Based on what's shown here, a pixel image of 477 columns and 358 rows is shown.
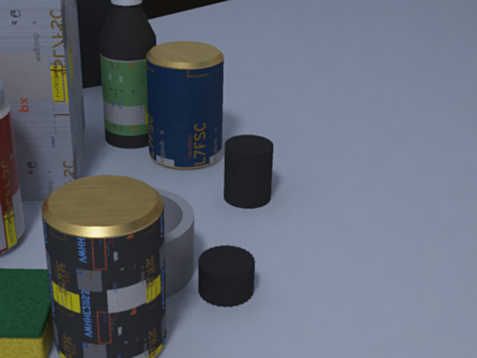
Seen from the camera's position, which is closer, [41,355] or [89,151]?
[41,355]

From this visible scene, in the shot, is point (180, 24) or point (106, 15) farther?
point (180, 24)

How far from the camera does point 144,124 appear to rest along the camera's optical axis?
782 mm

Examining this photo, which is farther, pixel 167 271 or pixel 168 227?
pixel 168 227

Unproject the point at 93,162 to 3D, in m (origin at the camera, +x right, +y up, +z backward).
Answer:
(-0.144, 0.017, -0.759)

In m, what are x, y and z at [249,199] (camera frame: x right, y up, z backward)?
(0.010, -0.018, -0.680)

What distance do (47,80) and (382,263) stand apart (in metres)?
0.314

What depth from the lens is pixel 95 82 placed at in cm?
94.1

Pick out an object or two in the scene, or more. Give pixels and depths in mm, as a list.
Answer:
- can (185,104): 713 mm
- cylinder (248,171): 667 mm

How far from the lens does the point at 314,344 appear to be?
521 millimetres

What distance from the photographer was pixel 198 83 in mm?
707

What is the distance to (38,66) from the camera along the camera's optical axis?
630 mm

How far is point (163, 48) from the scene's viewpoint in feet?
2.404

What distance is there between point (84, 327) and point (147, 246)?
0.065m

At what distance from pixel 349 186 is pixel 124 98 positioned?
239mm

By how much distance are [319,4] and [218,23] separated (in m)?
0.221

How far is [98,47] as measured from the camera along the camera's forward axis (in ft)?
3.031

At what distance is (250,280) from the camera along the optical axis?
55.7cm
